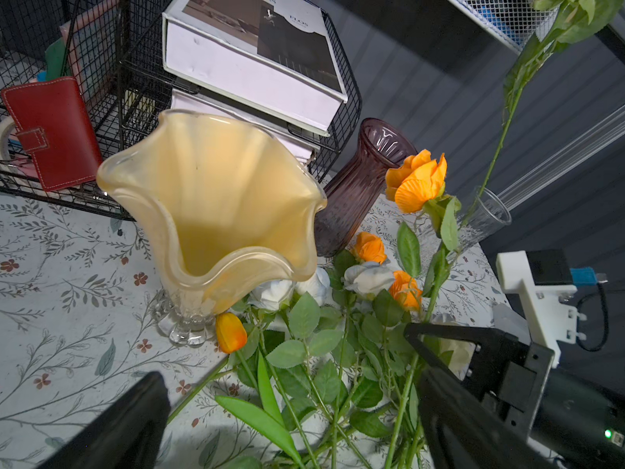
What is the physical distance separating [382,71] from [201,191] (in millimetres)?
461

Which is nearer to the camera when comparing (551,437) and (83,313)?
(551,437)

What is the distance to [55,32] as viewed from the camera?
1.356ft

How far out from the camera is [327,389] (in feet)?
1.156

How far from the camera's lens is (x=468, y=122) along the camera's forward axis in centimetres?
62.5

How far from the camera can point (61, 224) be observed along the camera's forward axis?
307 millimetres

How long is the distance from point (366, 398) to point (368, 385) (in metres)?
0.017

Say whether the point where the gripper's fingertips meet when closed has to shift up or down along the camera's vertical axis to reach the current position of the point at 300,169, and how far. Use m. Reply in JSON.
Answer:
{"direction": "up", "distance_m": 0.100}

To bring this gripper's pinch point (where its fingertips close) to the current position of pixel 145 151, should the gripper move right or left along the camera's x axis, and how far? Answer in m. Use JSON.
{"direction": "left", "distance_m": 0.095}

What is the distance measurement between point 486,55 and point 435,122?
133mm

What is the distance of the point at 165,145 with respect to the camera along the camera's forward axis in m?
0.170

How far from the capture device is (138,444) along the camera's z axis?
0.076 metres

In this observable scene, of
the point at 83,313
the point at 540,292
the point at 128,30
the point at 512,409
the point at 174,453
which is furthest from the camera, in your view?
the point at 128,30

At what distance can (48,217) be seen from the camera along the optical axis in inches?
11.97

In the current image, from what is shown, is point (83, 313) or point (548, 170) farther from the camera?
point (548, 170)

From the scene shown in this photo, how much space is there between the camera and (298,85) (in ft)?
0.833

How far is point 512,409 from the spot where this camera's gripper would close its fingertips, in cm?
19.2

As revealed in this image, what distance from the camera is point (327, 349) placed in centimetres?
34.1

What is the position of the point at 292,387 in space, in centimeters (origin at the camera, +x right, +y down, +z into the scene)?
(-2.7, 18.3, 33.6)

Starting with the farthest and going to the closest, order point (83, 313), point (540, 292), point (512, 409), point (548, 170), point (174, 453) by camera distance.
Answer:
point (548, 170), point (83, 313), point (174, 453), point (540, 292), point (512, 409)

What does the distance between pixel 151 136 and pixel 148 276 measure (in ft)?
0.766

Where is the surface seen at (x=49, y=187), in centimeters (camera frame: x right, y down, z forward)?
(-30.3, -5.1, 27.6)

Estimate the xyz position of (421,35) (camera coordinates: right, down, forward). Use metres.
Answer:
(0.193, -0.333, 0.487)

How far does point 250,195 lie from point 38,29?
0.531 metres

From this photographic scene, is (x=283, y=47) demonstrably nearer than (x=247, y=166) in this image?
No

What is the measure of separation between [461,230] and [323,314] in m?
0.292

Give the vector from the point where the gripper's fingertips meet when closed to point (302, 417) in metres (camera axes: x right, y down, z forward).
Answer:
(-0.006, 0.162, 0.231)
